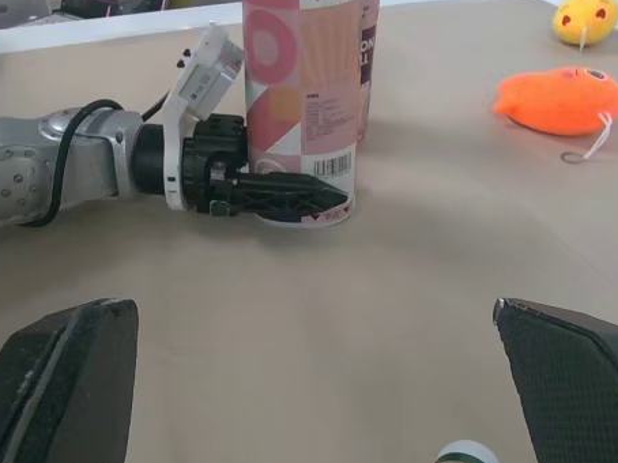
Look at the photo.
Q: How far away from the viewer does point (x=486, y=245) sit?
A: Around 0.356 meters
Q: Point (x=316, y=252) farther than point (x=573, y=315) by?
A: Around 0.260 meters
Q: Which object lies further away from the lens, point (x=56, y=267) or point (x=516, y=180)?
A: Point (x=516, y=180)
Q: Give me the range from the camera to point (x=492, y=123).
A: Around 0.499 meters
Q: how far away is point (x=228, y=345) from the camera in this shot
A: Around 0.281 meters
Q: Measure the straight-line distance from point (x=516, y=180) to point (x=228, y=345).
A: Around 0.263 meters
